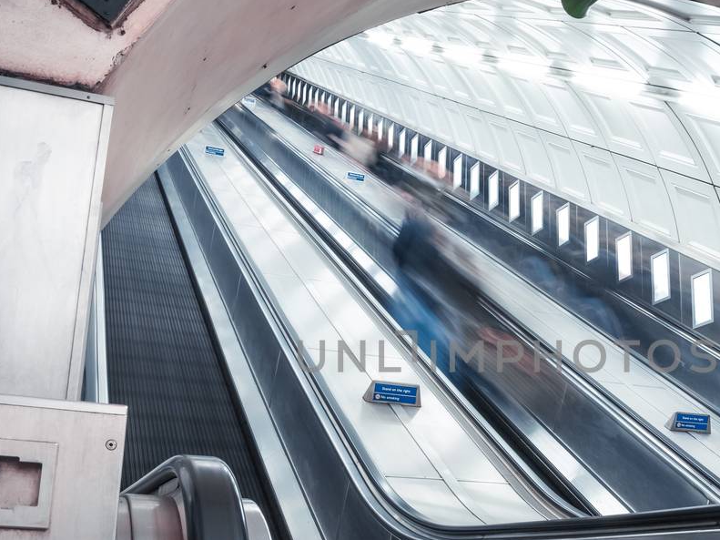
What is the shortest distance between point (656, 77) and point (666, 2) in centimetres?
204

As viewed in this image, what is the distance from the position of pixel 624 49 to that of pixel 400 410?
21.2 feet

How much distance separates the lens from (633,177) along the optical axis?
41.9ft

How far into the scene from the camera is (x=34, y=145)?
342 centimetres

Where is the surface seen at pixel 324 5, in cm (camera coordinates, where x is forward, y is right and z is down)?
(476, -15, -127)

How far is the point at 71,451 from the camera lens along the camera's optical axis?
1.93 metres

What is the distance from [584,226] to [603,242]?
675mm

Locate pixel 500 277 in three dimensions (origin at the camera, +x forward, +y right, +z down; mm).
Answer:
(13554, 2037, 104)

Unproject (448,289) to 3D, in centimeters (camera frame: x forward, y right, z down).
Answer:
(1255, 119, 26)

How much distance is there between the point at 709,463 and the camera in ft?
29.5

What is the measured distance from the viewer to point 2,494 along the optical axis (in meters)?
1.90

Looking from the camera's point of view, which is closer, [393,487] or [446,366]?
[393,487]

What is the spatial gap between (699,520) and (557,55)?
36.6 feet

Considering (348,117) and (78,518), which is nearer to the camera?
(78,518)

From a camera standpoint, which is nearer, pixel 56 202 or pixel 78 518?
pixel 78 518

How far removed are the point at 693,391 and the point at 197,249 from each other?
20.2 ft

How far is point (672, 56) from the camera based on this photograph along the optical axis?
417 inches

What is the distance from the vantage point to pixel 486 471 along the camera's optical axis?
659cm

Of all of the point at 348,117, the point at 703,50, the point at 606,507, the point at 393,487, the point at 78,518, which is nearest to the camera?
the point at 78,518

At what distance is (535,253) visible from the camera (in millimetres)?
14664

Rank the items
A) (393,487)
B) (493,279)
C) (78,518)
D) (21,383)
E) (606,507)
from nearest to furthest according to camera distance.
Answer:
(78,518)
(21,383)
(393,487)
(606,507)
(493,279)

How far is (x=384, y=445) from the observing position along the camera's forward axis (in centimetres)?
671

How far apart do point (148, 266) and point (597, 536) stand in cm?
809
